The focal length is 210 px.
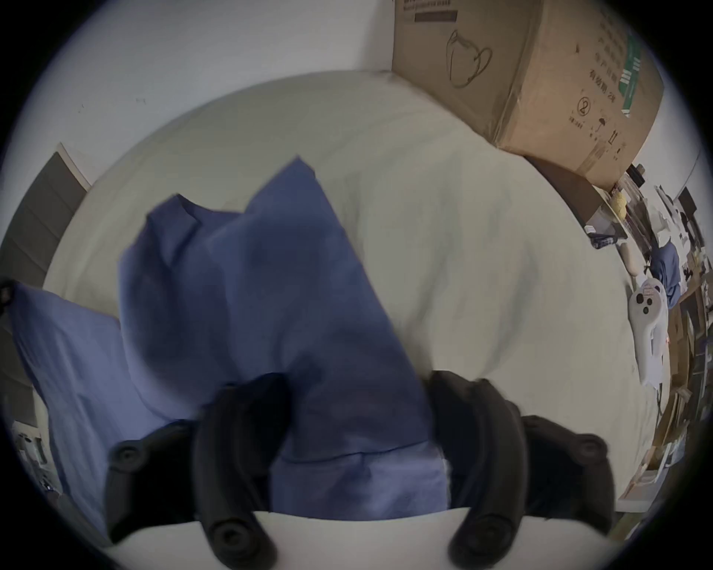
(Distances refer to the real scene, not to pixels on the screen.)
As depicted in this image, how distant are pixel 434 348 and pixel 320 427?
0.241 feet

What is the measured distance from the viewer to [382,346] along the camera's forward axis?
0.109 metres

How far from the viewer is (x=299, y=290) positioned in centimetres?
12.5

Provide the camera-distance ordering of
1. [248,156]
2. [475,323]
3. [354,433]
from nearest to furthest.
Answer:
[354,433] → [475,323] → [248,156]

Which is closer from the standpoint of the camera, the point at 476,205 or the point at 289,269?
the point at 289,269

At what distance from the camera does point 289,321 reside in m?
0.119

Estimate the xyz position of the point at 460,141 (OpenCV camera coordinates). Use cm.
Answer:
(13.5, -18.6, 20.9)

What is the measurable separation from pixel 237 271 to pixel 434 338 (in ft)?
0.435

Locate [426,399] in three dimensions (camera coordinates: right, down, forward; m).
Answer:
(0.038, 0.060, 0.098)

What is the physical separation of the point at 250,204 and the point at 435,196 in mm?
150

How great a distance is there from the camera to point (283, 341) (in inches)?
4.53

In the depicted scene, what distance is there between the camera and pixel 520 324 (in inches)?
4.31

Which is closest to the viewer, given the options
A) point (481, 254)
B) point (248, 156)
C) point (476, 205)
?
point (481, 254)

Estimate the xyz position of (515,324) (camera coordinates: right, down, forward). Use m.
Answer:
(0.102, 0.025, 0.109)

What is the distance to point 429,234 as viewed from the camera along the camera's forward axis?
0.137 meters

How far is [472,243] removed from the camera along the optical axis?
135mm

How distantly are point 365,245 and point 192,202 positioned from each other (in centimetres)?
17.9

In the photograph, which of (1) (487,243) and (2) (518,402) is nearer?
(2) (518,402)

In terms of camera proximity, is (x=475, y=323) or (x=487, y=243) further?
(x=487, y=243)

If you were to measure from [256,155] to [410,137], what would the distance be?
177 mm

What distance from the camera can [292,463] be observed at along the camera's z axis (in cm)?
8.3

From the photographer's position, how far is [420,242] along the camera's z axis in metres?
0.134
